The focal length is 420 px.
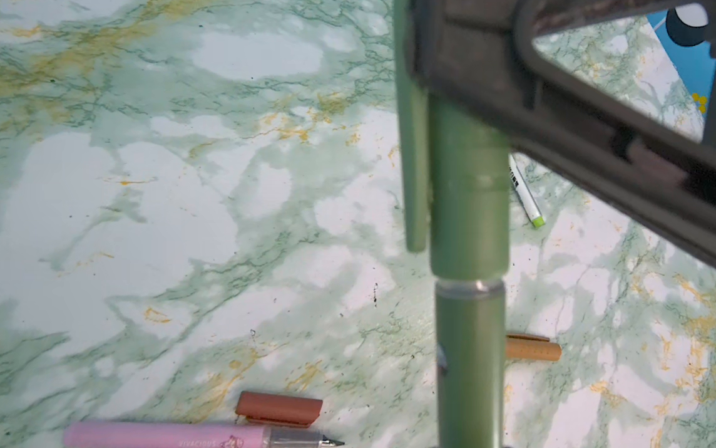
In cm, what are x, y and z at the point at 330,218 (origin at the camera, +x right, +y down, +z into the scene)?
(-1.5, -0.4, 29.5)

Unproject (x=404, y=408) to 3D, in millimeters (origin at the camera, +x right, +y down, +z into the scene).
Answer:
(31, 108, 264)

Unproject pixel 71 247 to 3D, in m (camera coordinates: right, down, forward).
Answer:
(-0.137, 0.011, 0.255)

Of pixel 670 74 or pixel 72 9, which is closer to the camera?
pixel 72 9

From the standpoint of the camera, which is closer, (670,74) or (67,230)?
(67,230)

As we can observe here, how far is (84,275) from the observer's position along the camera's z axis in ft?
0.83

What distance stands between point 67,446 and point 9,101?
0.17m

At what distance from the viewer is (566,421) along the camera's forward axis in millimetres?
287

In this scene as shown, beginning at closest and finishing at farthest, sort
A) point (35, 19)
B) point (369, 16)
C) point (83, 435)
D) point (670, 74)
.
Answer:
1. point (83, 435)
2. point (35, 19)
3. point (369, 16)
4. point (670, 74)

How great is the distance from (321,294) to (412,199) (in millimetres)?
221

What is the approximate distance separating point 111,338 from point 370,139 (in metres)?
0.19

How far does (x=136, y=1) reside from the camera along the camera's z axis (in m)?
0.31

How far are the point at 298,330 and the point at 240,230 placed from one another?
0.217 ft

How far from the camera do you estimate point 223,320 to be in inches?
10.19

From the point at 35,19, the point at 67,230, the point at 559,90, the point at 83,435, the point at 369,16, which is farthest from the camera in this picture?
the point at 369,16

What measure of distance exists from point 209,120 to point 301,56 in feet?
0.27

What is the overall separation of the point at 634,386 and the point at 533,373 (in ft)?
0.35

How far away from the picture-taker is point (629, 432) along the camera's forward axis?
0.30m

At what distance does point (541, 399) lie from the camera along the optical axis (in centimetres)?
28.8

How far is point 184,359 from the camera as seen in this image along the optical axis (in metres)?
0.25

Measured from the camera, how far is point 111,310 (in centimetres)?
24.9

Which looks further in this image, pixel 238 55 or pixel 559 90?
pixel 238 55

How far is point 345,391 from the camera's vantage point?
0.26 metres
